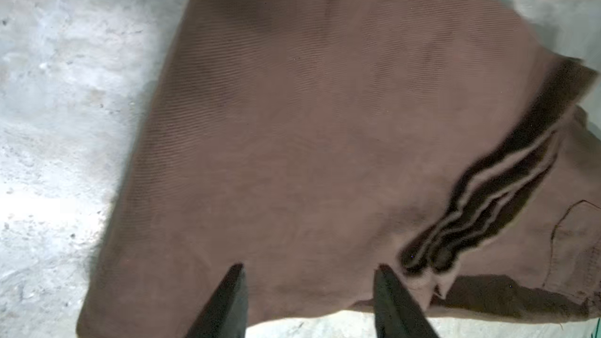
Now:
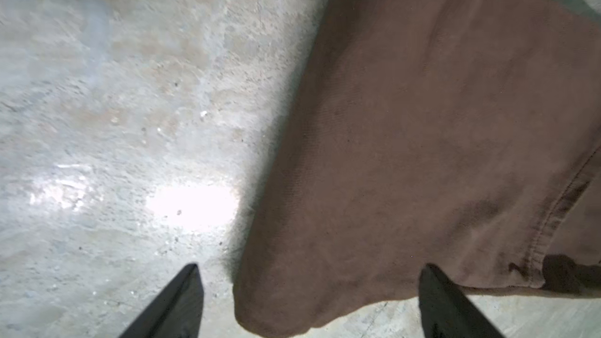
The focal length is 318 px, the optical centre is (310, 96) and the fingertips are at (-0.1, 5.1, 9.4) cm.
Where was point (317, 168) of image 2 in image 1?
[184, 140]
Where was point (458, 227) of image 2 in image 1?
[380, 234]
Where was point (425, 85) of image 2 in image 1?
[331, 60]
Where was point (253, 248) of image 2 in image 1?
[106, 240]
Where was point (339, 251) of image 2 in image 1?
[222, 250]
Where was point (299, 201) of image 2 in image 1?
[156, 177]
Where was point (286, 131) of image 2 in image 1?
[158, 98]
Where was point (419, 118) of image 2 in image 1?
[327, 99]
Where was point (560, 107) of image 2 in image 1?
[487, 105]
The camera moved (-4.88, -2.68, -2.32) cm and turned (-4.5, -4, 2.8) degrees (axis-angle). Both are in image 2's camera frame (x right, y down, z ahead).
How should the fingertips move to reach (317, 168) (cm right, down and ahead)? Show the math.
Same point in image 1: (184, 140)
Lens distortion: small
Without the rotation = (184, 140) rotated by (4.5, 4, -2.8) degrees = (212, 119)
Parallax in x = 212 - 317 = -105 px
Pixels from centre = 212 - 310 = -98 px
Depth = (focal length * move right - pixels from centre * move ahead) / parallax = (318 * (-4.88) - (-98) * (-2.32)) / (-105) = (-1551.84 - 227.36) / (-105) = -1779.2 / (-105) = 16.9 cm
Right of the camera: about 0.4 cm
Down from the camera: about 3.6 cm
Offset = (right, down, depth) - fingertips = (0.4, 3.6, 16.9) - (-0.1, 5.1, 9.4) = (0.5, -1.5, 7.5) cm
Between the fingers? no
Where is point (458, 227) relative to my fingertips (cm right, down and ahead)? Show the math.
Same point in image 1: (380, 234)
Lens distortion: small
Without the rotation = (380, 234) rotated by (4.5, 4, -2.8) degrees = (407, 203)
Parallax in x = 407 - 458 = -51 px
Pixels from centre = 407 - 310 = 97 px
Depth = (focal length * move right - pixels from centre * move ahead) / parallax = (318 * (-4.88) - 97 * (-2.32)) / (-51) = (-1551.84 - (-225.04)) / (-51) = -1326.8 / (-51) = 26.0 cm
Right of the camera: about 12.1 cm
Down from the camera: about 10.0 cm
Offset = (right, down, depth) - fingertips = (12.1, 10.0, 26.0) - (-0.1, 5.1, 9.4) = (12.2, 4.9, 16.6) cm
Between the fingers? no
